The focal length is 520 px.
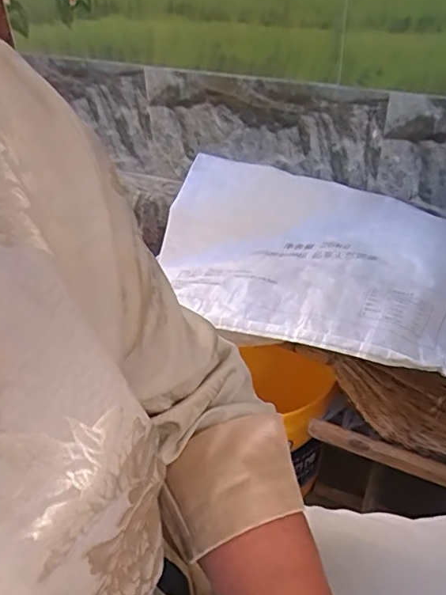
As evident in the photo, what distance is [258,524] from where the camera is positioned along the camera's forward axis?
0.276 meters

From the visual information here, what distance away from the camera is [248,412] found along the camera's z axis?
1.047 feet

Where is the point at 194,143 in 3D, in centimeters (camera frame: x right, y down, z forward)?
(-5.0, -26.8, 92.2)

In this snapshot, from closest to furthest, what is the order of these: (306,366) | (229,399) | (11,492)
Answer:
(11,492), (229,399), (306,366)

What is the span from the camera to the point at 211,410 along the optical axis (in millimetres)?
314

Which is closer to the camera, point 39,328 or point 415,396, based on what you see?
point 39,328

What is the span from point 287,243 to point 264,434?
52.8 cm

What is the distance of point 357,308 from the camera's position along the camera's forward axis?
63.4 cm

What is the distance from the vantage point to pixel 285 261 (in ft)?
2.506

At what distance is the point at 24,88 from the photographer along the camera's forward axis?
20.6 cm

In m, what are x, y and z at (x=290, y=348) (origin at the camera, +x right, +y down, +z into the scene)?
(0.103, 0.078, 0.788)

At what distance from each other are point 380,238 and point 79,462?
0.642 meters

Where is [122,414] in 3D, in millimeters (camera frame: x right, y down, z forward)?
(-33, 39, 175)

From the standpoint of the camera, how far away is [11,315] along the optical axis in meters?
0.169

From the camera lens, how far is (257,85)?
815mm

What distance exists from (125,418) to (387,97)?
69.5cm

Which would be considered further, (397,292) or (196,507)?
(397,292)

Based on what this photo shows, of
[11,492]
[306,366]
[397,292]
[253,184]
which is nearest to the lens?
[11,492]

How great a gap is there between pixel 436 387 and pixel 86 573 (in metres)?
0.594

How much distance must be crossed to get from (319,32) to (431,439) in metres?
0.561

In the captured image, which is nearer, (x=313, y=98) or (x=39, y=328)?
(x=39, y=328)

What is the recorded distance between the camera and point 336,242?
0.762 meters

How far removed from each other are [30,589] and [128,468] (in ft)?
0.144
